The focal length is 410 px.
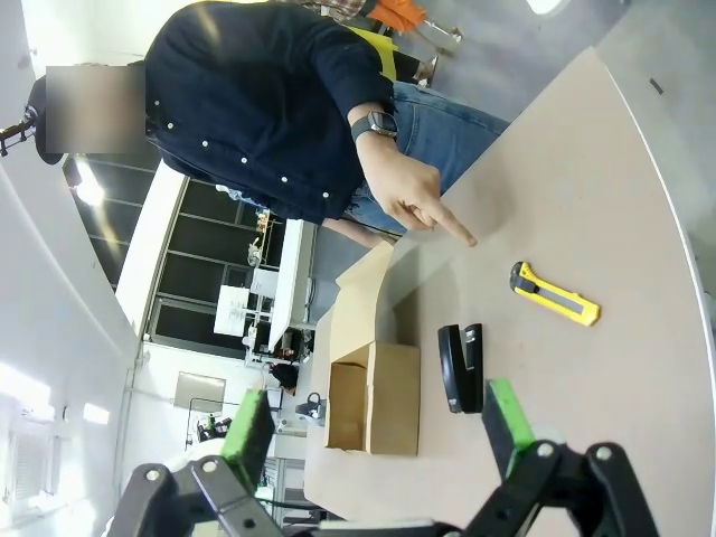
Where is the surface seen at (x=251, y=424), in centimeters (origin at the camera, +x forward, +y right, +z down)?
(11.8, -3.4, 4.6)

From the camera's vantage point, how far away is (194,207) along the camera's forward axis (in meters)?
6.697

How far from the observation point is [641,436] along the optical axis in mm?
264

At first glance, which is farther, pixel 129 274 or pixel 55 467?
pixel 129 274

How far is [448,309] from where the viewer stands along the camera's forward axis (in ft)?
2.019

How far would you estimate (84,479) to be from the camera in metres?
3.219

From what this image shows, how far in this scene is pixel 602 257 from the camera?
0.350 meters

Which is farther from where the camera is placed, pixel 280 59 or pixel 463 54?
pixel 463 54

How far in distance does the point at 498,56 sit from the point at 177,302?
5779mm

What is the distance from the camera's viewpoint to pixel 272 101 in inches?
27.29

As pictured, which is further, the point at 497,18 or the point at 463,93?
the point at 463,93

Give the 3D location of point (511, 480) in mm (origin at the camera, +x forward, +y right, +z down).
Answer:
(85, 37, 49)

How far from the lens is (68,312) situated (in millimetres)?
2847

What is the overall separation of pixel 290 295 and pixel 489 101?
1.485 metres

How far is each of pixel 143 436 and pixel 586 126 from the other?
6295 millimetres

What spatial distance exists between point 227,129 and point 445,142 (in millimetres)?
434

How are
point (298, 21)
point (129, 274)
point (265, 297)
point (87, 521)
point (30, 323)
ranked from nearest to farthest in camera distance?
1. point (298, 21)
2. point (30, 323)
3. point (87, 521)
4. point (265, 297)
5. point (129, 274)

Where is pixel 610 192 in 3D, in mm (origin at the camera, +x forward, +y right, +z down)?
(351, 255, -86)

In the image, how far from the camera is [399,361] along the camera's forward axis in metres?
0.645

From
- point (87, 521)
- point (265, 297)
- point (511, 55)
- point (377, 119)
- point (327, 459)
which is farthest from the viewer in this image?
point (265, 297)

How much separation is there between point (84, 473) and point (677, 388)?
189.52 inches

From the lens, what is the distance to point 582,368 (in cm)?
34.9

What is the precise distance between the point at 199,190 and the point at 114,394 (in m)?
3.889
